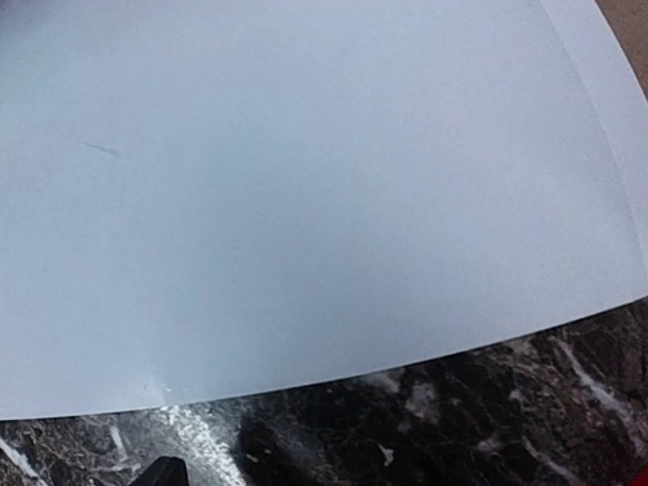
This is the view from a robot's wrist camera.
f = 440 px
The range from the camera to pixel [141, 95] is 12.7 centimetres.
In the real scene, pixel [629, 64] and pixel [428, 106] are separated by 5.9 centimetres, point to point.
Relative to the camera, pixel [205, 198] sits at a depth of 11.6 centimetres.
